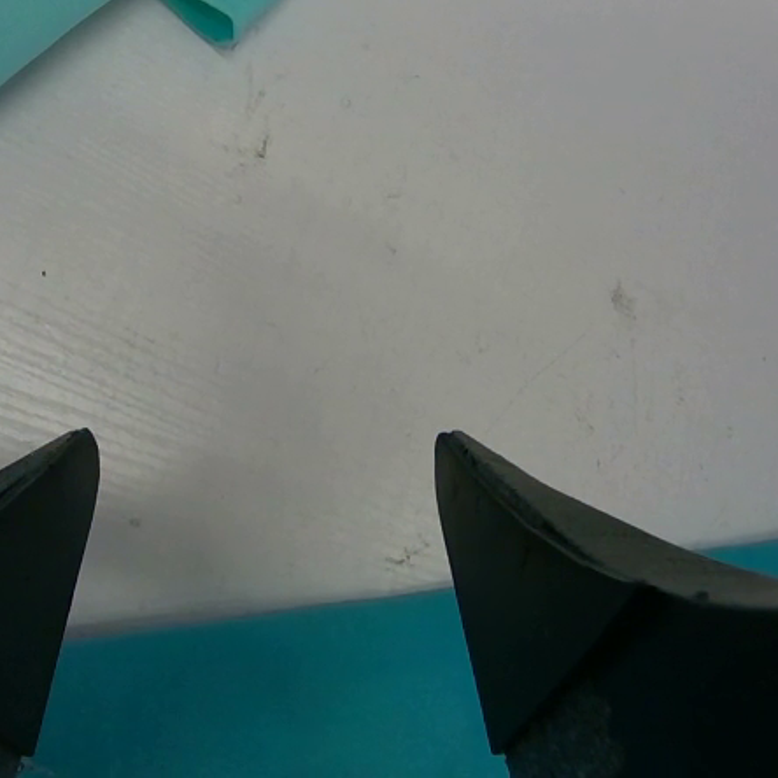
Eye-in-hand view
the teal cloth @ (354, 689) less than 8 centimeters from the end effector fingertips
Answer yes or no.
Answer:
no
